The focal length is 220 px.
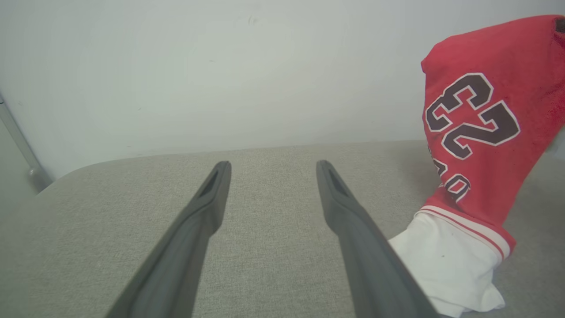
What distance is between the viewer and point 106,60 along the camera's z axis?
504 millimetres

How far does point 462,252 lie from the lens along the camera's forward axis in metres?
0.200

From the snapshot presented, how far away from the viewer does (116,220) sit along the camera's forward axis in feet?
0.900

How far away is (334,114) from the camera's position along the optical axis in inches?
25.76

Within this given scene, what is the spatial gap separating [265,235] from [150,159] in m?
0.316

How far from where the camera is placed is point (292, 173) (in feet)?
1.210

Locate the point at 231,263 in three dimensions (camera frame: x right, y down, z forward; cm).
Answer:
(-5.1, 11.5, 22.3)

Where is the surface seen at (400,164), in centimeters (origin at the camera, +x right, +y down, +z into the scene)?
(22.2, 2.0, 39.7)

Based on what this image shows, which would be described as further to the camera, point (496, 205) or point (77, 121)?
point (77, 121)

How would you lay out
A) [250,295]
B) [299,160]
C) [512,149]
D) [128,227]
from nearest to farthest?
[250,295], [512,149], [128,227], [299,160]

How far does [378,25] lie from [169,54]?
53.6cm

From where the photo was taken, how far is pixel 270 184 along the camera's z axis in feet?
1.114

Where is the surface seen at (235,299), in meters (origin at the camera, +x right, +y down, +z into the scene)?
(-0.041, 0.133, 0.194)

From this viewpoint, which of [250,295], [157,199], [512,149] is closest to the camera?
[250,295]

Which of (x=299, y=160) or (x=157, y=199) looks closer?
(x=157, y=199)

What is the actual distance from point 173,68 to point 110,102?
0.637 feet

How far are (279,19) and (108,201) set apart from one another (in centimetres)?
51.0

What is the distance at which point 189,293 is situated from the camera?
0.063m

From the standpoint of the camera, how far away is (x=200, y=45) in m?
0.519

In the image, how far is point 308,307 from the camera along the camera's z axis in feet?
0.623

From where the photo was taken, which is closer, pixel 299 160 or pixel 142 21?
pixel 299 160

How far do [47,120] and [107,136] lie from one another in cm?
15.1

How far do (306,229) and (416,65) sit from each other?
61.7 centimetres
